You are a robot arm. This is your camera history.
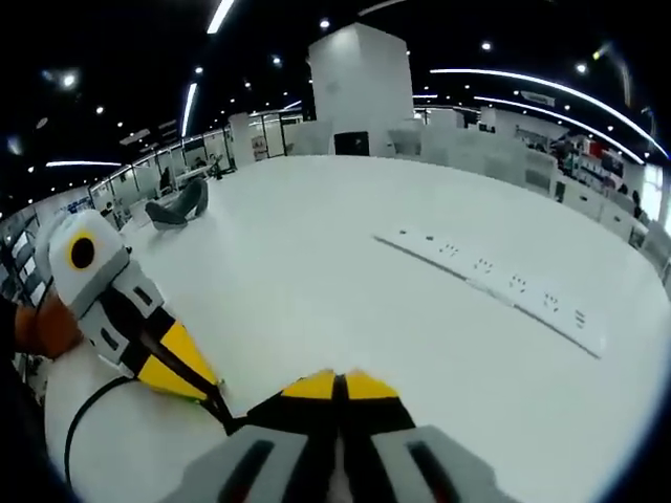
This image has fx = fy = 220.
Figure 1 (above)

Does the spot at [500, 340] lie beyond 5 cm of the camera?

yes

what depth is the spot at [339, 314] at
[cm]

17.0

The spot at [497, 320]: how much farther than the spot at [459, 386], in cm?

3.5

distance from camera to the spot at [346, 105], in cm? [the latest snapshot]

224.7

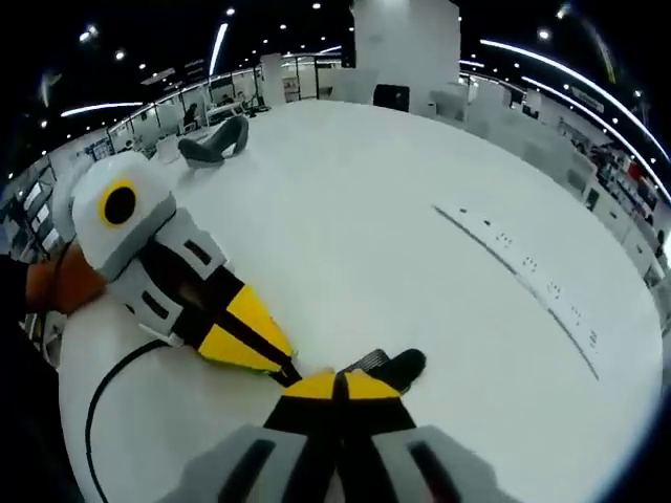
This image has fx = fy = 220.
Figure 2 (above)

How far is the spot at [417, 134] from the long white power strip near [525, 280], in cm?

50.8

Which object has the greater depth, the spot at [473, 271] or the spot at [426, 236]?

spot at [426, 236]

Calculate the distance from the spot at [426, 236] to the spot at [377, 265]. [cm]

6.9

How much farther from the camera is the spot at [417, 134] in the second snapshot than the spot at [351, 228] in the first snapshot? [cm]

20.8

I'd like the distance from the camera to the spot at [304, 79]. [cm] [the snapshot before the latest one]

351.8

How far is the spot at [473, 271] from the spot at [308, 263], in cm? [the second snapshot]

15.3

